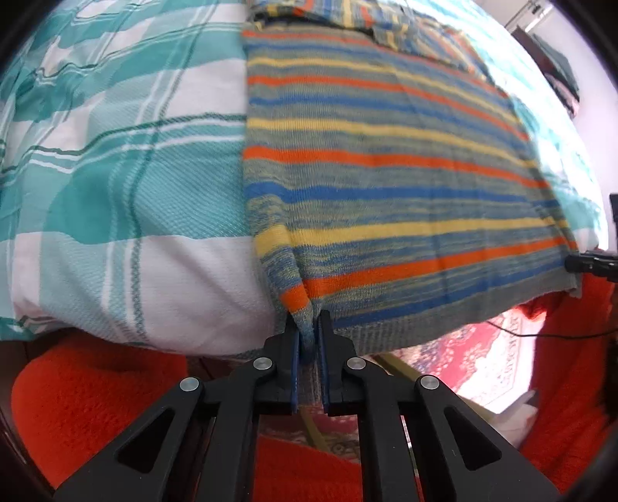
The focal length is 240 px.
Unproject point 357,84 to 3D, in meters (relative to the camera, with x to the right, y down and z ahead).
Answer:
(0.043, -0.144, 0.159)

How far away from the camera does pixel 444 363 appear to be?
654 mm

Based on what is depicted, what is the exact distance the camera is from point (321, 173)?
14.2 centimetres

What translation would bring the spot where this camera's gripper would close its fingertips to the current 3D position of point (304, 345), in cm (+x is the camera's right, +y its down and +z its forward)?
(0.0, 0.7, -2.5)

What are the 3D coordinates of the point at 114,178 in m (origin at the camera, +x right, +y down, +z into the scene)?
(-0.126, -0.050, 0.113)

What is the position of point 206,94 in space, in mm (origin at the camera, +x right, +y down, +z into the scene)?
(-77, -125, 142)

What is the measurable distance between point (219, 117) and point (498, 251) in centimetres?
23.9

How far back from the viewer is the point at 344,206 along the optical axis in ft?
0.460

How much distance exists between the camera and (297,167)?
0.458 feet

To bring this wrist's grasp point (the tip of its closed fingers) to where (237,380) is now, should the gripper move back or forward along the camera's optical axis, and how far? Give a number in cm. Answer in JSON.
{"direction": "back", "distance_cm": 6.1}

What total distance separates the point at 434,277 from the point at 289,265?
0.095 m

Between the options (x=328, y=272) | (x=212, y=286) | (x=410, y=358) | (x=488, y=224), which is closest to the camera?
(x=212, y=286)

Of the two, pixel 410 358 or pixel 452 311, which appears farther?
pixel 410 358

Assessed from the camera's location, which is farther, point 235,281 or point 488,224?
point 488,224

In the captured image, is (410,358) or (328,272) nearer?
(328,272)

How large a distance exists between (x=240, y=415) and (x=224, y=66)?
0.773 feet

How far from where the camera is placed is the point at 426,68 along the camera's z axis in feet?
0.600

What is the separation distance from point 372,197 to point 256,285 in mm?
89

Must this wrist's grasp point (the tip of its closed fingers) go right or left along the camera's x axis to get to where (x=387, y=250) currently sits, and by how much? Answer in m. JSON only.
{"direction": "right", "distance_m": 0.049}

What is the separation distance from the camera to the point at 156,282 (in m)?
0.105

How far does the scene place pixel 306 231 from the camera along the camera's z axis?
5.24 inches

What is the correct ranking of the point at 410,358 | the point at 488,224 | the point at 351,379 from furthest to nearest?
1. the point at 410,358
2. the point at 488,224
3. the point at 351,379

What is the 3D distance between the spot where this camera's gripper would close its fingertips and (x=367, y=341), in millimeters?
43

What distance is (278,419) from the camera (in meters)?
0.536

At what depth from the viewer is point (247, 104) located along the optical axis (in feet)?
0.472

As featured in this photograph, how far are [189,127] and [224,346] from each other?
146mm

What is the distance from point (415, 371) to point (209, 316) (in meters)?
0.410
